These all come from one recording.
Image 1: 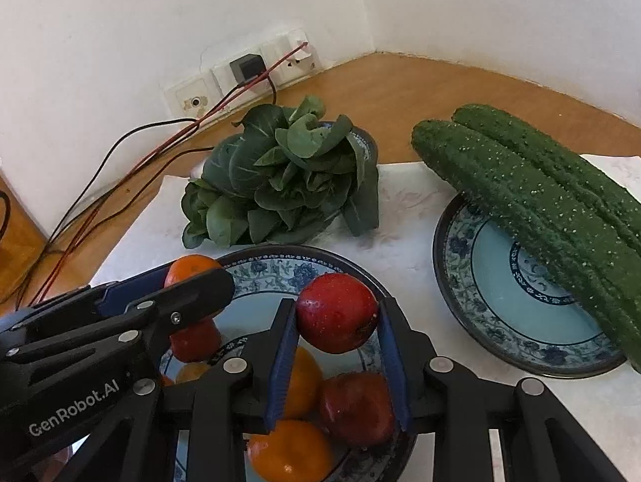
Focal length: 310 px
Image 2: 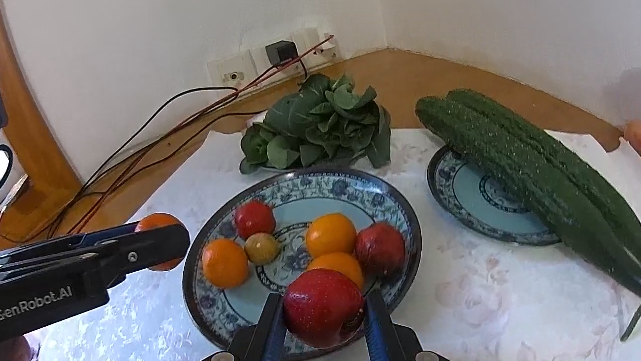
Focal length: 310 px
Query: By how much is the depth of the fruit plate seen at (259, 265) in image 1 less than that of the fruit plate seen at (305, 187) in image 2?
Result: 0.081 m
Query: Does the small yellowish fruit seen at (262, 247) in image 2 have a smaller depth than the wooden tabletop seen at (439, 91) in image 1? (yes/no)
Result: yes
